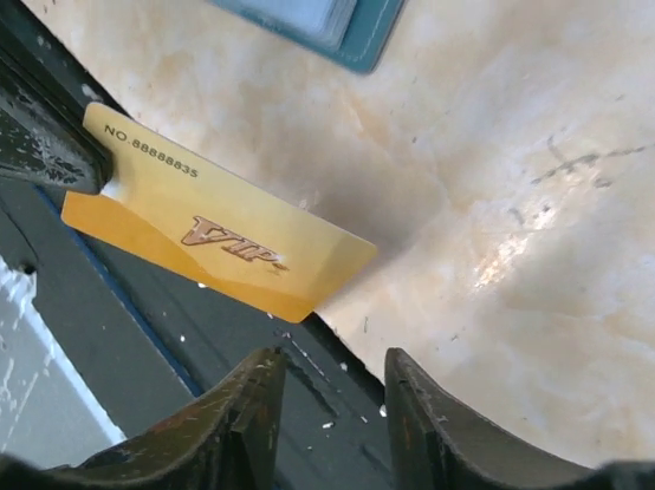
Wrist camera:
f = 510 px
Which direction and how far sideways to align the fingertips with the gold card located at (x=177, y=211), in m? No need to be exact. Left: 0.04 m.
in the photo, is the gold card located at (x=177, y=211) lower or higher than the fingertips Higher.
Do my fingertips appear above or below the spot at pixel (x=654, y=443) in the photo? Above.
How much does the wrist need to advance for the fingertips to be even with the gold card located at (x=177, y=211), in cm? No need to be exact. ~3 cm.
